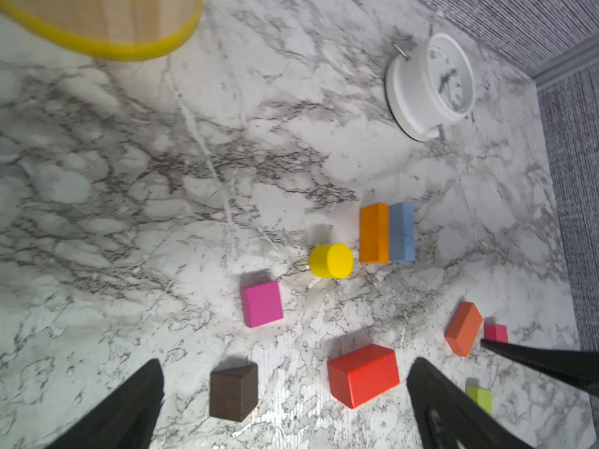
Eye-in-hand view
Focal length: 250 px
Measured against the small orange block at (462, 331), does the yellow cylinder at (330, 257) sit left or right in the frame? left
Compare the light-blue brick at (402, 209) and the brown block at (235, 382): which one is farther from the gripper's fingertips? light-blue brick
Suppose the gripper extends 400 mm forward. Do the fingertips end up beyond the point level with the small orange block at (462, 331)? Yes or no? yes
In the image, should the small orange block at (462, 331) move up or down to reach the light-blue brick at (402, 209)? up
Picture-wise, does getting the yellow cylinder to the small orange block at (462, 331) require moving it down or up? down
